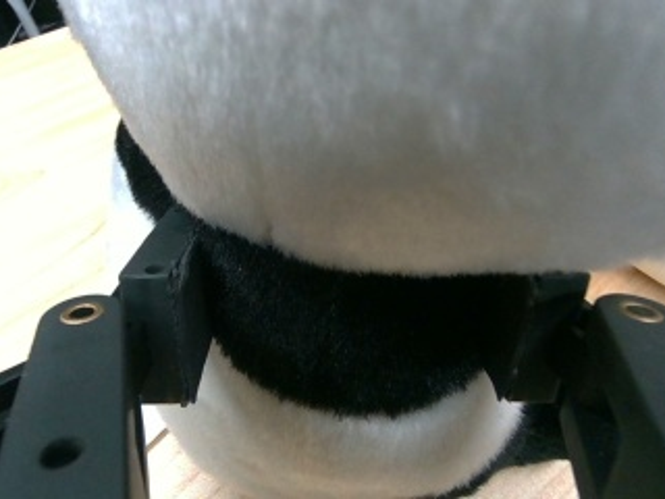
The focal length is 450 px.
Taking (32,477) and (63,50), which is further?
(63,50)

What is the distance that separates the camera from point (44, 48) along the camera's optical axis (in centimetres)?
34.4

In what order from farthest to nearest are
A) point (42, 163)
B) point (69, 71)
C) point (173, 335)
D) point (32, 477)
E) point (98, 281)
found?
1. point (69, 71)
2. point (42, 163)
3. point (98, 281)
4. point (173, 335)
5. point (32, 477)

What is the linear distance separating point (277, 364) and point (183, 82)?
5.1 centimetres

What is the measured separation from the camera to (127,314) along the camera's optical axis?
0.074m

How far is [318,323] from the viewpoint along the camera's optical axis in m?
0.081

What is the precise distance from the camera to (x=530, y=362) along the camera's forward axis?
0.270 ft

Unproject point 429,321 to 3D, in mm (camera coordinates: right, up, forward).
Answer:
(18, -13, 86)

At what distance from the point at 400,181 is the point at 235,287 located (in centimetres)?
4.0

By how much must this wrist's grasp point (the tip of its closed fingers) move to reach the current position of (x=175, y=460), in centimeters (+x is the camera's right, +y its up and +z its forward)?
(-5.2, -7.7, 4.4)

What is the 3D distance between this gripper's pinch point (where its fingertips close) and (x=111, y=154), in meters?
0.204

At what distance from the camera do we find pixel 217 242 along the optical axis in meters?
0.084

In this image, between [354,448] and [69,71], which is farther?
[69,71]

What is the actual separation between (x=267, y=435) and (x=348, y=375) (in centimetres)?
2.2

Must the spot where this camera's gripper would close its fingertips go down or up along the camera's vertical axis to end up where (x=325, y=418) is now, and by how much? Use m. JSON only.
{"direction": "down", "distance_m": 0.036}

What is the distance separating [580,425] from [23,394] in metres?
0.083

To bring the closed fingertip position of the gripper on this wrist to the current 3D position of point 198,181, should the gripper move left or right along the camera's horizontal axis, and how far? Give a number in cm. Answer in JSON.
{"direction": "left", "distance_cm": 2.0}

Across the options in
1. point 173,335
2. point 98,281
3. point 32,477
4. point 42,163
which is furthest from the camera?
point 42,163

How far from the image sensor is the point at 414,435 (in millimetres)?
86

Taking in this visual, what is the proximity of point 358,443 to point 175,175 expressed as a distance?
0.194ft

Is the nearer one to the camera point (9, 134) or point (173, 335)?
point (173, 335)

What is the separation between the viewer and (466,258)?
0.068 metres

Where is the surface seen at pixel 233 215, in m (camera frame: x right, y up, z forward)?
(-0.017, 0.006, 0.074)

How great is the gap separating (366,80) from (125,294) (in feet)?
0.169

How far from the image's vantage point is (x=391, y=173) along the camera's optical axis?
0.192ft

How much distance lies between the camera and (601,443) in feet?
0.237

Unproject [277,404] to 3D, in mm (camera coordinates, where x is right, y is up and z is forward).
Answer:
(-11, -30, 86)
